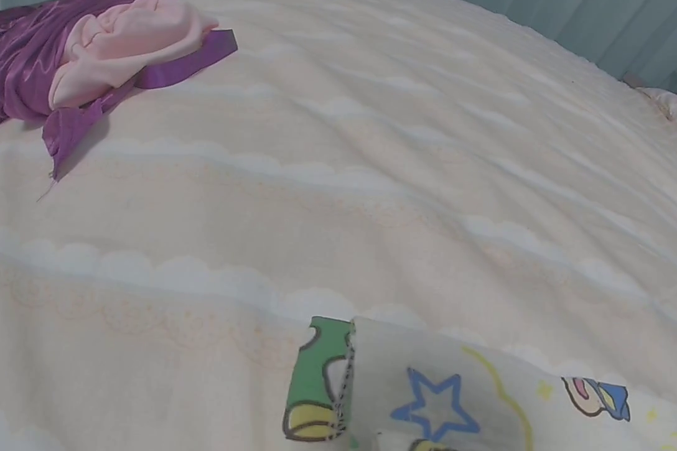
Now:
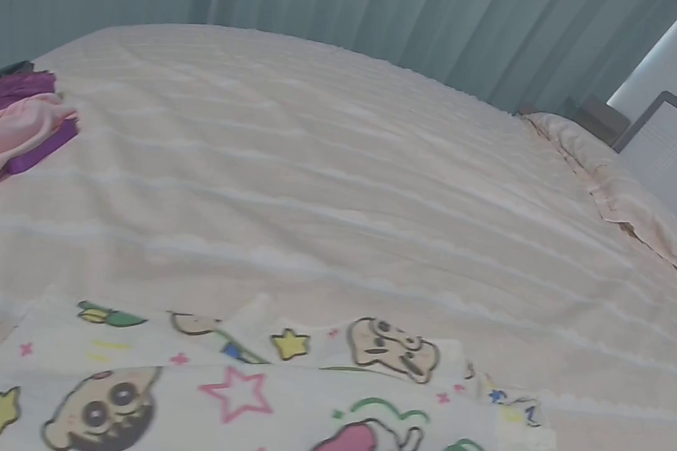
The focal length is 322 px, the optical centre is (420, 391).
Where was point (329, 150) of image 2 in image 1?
[558, 127]
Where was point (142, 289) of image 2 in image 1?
[497, 295]
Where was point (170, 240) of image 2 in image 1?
[492, 224]
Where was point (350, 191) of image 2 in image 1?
[606, 188]
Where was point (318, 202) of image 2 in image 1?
[593, 199]
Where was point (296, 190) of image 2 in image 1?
[569, 178]
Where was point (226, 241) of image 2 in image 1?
[552, 239]
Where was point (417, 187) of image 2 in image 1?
[640, 187]
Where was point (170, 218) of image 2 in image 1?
[471, 190]
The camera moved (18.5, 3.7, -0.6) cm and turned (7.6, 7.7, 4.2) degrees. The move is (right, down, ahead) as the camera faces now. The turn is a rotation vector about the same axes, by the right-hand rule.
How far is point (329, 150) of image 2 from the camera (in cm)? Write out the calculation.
In image 1: (558, 127)
Lens distortion: too large to triangulate
Depth ≈ 30.4 cm
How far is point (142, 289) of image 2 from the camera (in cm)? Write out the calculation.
In image 1: (497, 295)
Lens distortion: too large to triangulate
Depth ≈ 15.6 cm
